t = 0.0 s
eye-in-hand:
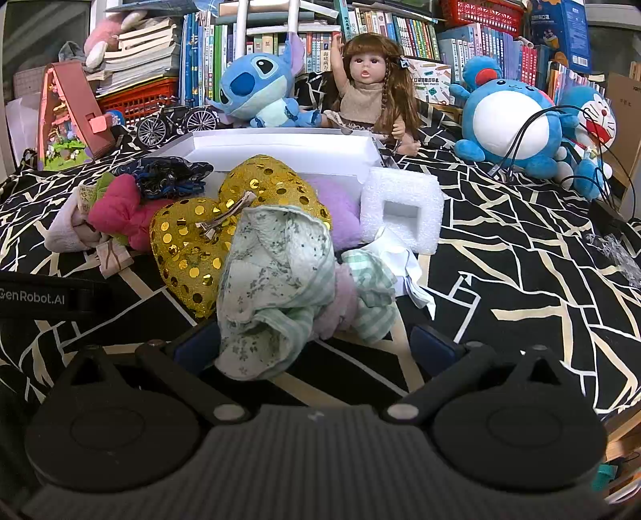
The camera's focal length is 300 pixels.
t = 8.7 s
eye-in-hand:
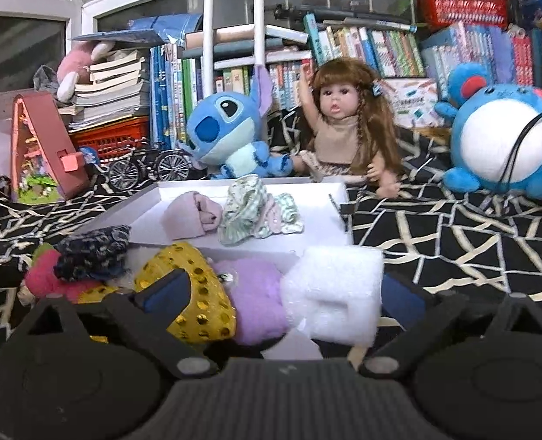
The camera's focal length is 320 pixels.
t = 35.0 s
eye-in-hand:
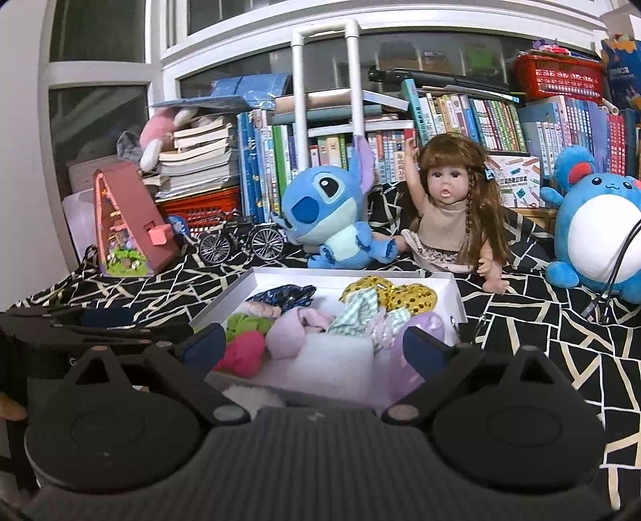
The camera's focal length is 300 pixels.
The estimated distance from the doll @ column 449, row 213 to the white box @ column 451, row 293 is 13.2 cm.
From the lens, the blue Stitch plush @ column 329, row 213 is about 44.6 cm away.
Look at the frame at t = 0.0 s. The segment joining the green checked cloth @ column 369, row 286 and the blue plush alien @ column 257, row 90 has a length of 45.9 cm.
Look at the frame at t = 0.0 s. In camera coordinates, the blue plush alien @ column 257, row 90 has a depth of 44.8 cm.
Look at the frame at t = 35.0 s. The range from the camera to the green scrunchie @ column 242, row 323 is 29.4 cm.
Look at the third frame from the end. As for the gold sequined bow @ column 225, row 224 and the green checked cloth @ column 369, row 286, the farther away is the gold sequined bow.
